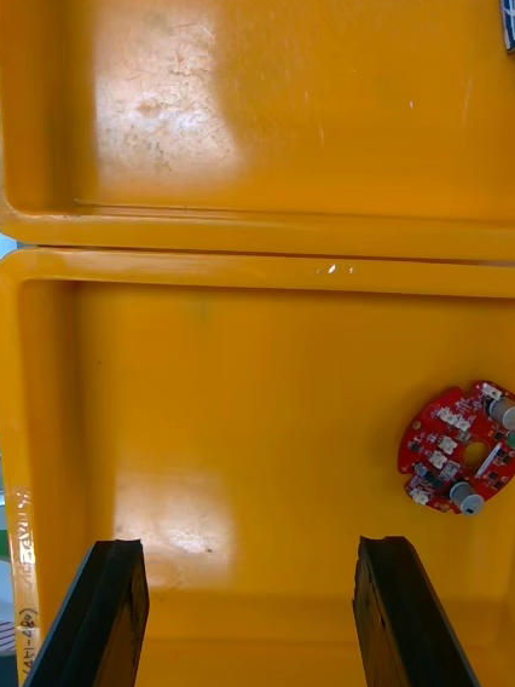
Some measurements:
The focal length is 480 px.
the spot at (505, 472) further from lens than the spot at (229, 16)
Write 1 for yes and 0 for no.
1

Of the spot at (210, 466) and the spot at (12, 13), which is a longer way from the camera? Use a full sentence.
Out of the spot at (210, 466) and the spot at (12, 13), the one further from the camera is the spot at (210, 466).

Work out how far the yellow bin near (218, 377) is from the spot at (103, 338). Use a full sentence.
In the real scene, the yellow bin near (218, 377) and the spot at (103, 338) are separated by 76 mm, point to point.

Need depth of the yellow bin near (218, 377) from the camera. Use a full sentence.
The estimated depth of the yellow bin near (218, 377) from the camera is 303 mm.

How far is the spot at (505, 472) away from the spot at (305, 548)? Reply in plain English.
Straight-line distance, the spot at (505, 472) to the spot at (305, 548): 145 mm.

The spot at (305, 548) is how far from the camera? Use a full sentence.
Relative to the camera, the spot at (305, 548) sits at a depth of 336 mm.

